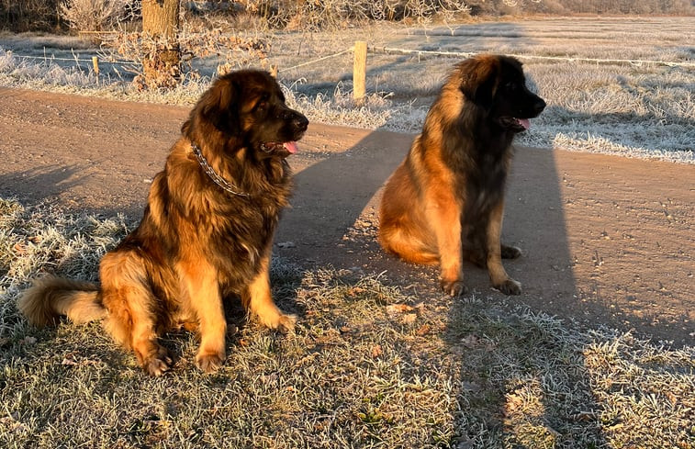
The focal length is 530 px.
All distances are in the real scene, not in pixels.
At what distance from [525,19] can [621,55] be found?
3675cm

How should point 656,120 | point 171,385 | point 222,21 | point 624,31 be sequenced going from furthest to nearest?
1. point 624,31
2. point 222,21
3. point 656,120
4. point 171,385

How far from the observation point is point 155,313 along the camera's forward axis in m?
3.45

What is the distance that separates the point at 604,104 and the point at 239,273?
1306 centimetres

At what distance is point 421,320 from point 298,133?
1681mm

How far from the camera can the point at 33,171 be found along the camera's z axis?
24.5 ft

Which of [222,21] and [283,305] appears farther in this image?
[222,21]

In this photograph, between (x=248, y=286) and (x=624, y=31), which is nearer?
(x=248, y=286)

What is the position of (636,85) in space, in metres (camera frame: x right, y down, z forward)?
(9.11, -4.37, 16.83)

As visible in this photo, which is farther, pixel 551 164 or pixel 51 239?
pixel 551 164

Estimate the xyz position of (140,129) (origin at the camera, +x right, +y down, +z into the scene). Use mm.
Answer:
(-3876, -1766, 9977)

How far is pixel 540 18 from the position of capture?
60.9 m

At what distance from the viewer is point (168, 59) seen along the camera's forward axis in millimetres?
13891

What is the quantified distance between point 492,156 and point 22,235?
14.6 ft

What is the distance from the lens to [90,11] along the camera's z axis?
3562cm

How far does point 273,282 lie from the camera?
4.56m

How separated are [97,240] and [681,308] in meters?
5.10

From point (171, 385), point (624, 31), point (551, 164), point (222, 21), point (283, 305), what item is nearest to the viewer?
point (171, 385)

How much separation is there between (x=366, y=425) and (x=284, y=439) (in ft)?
1.48

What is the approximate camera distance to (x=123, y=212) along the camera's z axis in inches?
240

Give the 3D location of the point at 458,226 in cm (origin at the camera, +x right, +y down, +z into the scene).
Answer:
(93, 2, 445)

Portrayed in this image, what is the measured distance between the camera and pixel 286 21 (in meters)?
14.7

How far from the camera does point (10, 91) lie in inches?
523
